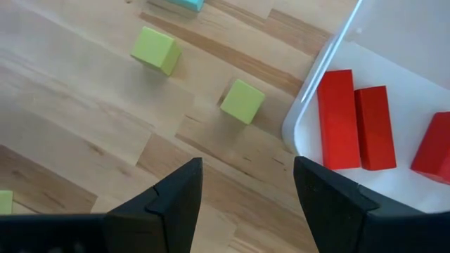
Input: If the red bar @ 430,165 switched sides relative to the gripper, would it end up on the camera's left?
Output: yes
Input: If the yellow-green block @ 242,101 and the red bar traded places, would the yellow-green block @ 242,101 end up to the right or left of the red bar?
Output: right
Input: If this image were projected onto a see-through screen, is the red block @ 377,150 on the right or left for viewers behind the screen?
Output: left
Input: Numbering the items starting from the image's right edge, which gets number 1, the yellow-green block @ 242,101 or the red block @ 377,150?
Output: the red block
